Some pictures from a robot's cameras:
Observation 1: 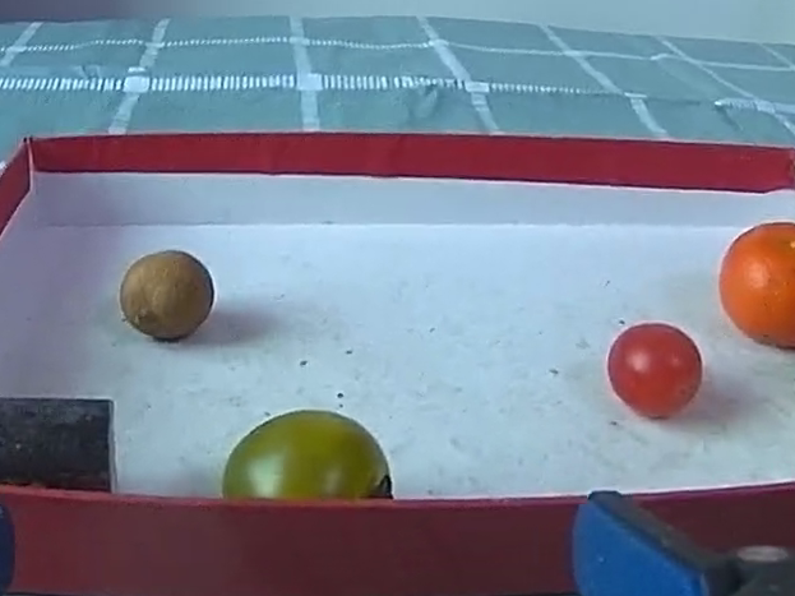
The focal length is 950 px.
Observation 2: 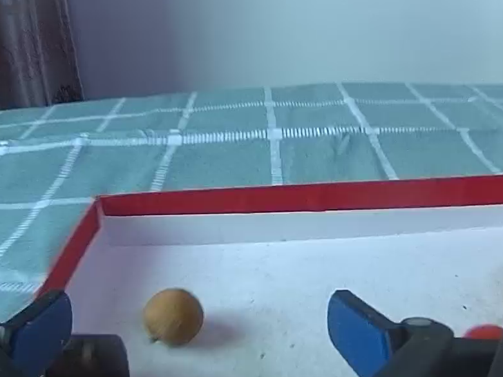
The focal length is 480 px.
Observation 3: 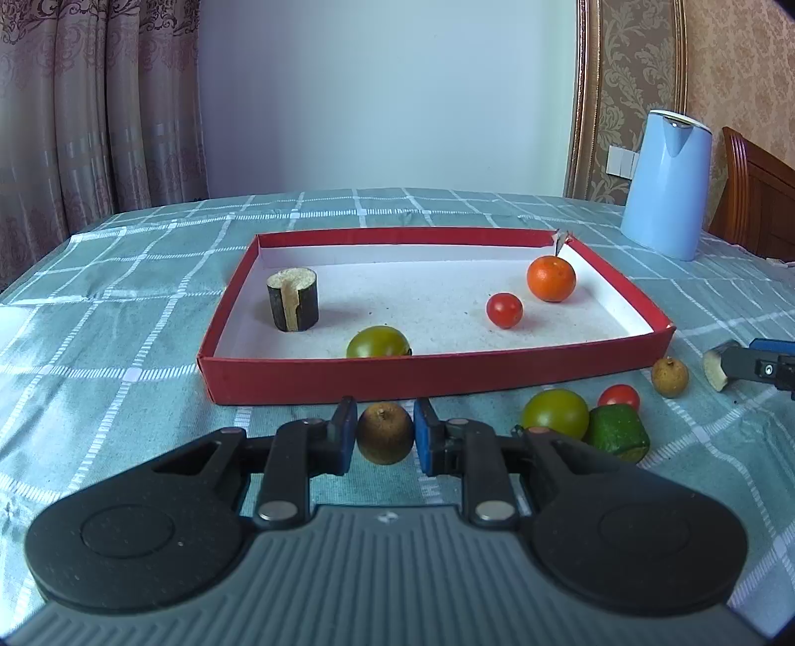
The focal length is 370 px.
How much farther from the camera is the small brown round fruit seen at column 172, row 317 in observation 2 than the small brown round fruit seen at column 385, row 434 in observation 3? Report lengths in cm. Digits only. 7.7
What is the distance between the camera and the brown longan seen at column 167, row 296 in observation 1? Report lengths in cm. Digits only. 26.5
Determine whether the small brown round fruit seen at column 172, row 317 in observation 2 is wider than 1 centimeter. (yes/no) yes
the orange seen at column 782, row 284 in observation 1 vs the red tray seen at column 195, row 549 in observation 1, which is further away orange
